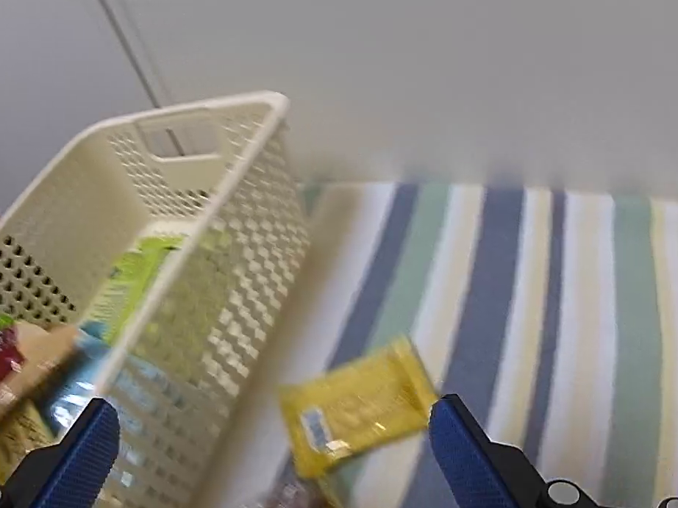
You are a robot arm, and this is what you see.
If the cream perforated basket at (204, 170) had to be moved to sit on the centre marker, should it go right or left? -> Right.
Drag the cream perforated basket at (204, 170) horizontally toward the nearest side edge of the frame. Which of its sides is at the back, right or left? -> Right.
